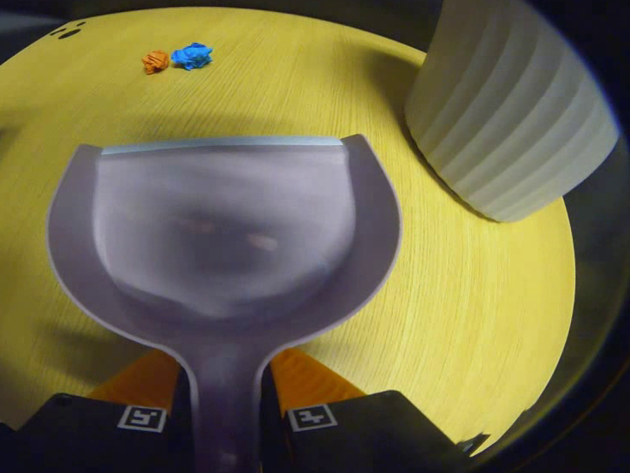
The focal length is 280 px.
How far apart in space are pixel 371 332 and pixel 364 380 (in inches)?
1.33

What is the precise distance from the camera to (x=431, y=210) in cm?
21.1

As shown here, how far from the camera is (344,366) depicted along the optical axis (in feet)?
0.48

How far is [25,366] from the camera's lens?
83 mm

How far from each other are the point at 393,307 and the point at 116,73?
37.9 centimetres

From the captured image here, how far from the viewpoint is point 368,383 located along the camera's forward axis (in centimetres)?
14.6

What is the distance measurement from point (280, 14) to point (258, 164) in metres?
0.45

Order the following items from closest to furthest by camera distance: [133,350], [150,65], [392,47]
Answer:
[133,350] < [150,65] < [392,47]

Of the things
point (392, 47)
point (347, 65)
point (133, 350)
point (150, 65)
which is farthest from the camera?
point (392, 47)

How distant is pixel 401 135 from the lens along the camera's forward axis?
0.797ft

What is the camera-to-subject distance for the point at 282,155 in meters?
0.18

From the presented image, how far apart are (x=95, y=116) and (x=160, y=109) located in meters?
0.07

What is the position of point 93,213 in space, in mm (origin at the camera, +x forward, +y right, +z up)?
(132, -138, 15)

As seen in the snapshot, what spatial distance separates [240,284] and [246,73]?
0.799ft

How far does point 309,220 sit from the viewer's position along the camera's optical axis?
169 millimetres

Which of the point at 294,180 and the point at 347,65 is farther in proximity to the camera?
the point at 347,65

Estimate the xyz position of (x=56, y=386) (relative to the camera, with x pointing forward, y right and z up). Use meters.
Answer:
(0.088, -0.145, -0.117)

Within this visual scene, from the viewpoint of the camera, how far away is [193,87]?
0.691ft

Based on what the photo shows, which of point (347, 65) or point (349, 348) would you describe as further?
point (347, 65)

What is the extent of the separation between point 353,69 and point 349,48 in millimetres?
87

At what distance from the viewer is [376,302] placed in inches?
6.58

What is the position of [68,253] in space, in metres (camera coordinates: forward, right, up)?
(0.097, -0.123, -0.013)

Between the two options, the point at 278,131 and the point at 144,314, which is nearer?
the point at 144,314
